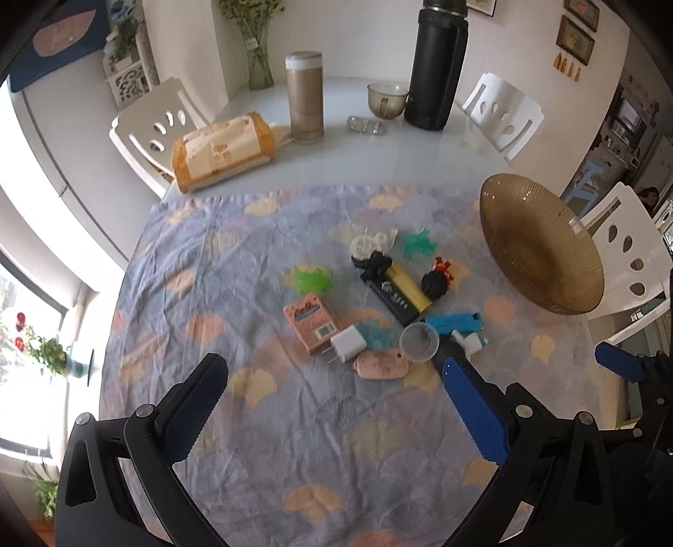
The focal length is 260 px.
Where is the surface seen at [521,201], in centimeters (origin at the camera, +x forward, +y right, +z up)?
(35.8, 33.7, 14.3)

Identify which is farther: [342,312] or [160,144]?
[160,144]

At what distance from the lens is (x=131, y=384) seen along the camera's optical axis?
0.236m

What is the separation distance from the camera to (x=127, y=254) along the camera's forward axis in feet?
2.896

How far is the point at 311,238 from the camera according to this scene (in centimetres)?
34.9

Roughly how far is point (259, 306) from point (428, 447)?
250mm

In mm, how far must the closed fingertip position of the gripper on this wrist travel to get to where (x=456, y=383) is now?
64

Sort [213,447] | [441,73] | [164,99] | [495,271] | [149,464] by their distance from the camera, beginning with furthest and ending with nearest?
1. [164,99]
2. [441,73]
3. [495,271]
4. [213,447]
5. [149,464]

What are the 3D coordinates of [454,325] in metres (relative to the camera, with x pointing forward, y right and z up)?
(0.276, 0.141, -0.052)

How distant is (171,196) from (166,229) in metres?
0.084

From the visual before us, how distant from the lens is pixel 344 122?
21.21 inches

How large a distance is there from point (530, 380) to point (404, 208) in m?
0.314

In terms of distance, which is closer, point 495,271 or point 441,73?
point 495,271

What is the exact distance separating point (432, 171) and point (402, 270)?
0.843ft

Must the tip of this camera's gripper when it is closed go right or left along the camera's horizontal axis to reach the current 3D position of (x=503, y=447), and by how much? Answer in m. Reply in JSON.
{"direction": "right", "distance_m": 0.052}

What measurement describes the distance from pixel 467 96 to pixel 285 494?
1288 mm

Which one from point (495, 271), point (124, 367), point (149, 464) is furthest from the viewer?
point (495, 271)

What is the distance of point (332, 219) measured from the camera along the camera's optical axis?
36.7 cm

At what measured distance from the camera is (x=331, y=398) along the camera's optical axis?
0.248 meters

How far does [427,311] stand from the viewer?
297mm

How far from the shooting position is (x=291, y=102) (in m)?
0.408

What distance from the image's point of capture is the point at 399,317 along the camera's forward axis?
28.5cm

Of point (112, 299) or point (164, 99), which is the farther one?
point (112, 299)

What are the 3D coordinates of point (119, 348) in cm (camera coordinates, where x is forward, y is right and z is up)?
(25.8, -29.7, -9.3)

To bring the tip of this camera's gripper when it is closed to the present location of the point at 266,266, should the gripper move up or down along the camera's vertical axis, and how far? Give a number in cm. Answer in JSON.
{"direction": "up", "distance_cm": 5.3}

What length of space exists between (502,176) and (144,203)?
4.233 ft

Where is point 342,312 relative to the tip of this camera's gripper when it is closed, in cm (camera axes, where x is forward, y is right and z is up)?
(16.7, 1.0, -0.1)
